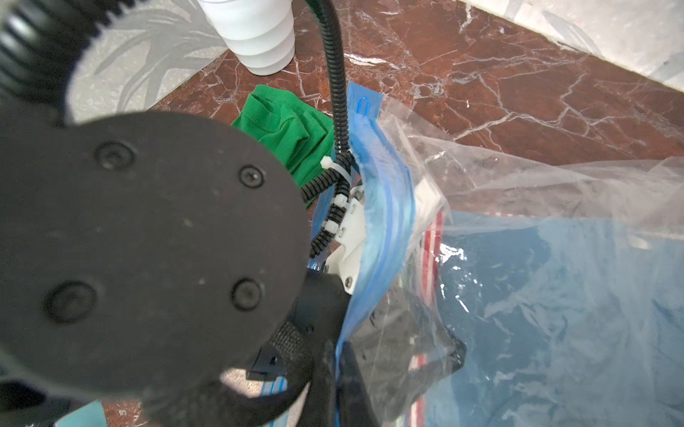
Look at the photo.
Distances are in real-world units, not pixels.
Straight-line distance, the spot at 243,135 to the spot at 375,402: 12.8 centimetres.
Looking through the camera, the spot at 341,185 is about 15.4 centimetres away.
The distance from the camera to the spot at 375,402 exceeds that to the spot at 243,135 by 5.4 centimetres.
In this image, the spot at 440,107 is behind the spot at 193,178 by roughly 26.9 centimetres.
